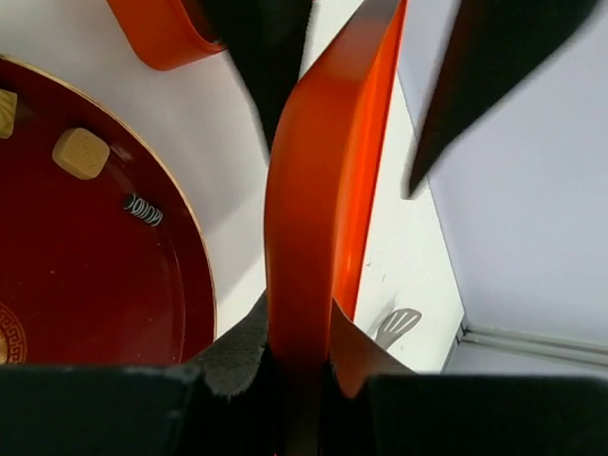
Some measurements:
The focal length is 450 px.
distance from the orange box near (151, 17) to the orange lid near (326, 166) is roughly 24.5 centimetres
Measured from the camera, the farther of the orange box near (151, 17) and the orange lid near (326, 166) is the orange box.
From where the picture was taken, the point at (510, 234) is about 68.5 centimetres away.
